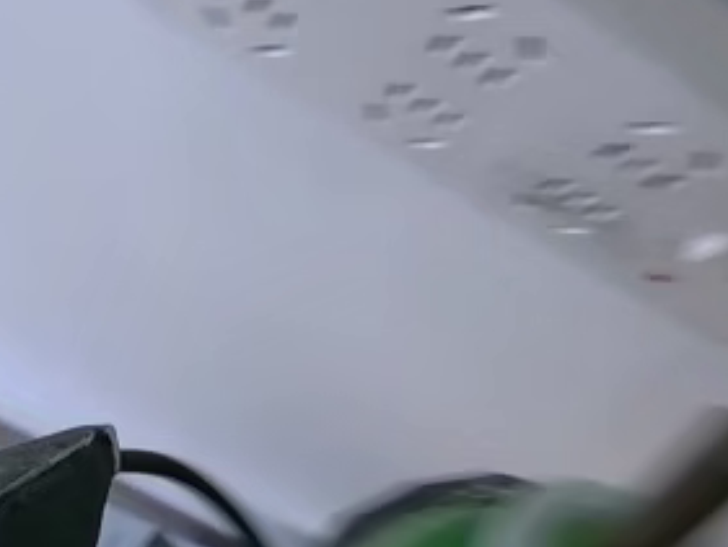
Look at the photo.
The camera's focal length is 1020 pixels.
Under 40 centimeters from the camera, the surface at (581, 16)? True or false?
true

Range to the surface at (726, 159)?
20.3 centimeters

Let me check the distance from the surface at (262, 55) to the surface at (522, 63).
6.7 centimeters

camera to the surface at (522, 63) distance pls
20.5 centimeters

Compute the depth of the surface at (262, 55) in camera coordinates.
24.3 centimeters

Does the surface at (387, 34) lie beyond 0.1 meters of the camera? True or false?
true

